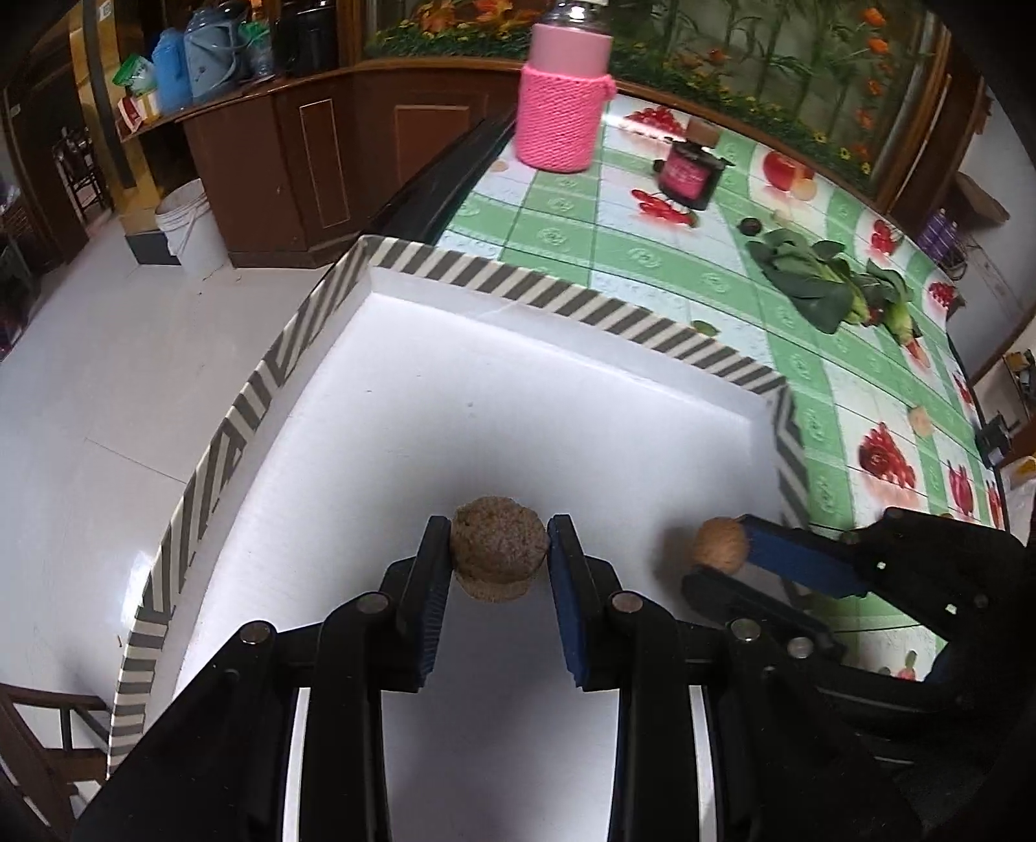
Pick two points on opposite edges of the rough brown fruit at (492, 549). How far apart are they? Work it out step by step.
True size ≈ 2.7 cm
Edges: (452, 549), (547, 549)
Size in the image = 547 - 452 = 95 px
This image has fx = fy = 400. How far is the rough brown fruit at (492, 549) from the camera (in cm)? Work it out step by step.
Distance from the camera = focal length · true size / size in the image = 400 · 2.7 / 95 = 11.4 cm
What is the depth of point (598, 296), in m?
0.168
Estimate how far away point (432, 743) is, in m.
0.103
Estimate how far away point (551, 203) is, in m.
0.282
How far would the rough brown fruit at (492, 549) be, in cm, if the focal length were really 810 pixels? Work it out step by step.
Distance from the camera = focal length · true size / size in the image = 810 · 2.7 / 95 = 23.0 cm
